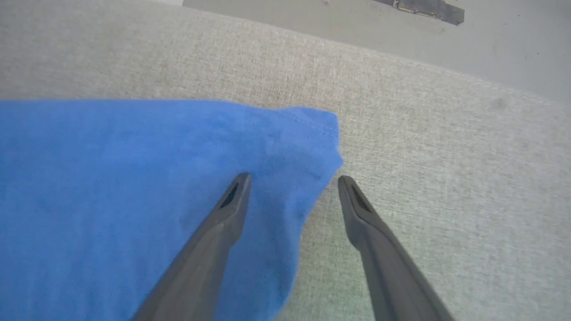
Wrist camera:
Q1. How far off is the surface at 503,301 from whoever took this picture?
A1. around 10.8 cm

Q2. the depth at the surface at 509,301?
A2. around 10.9 cm

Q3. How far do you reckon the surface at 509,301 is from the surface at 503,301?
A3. around 0.4 cm

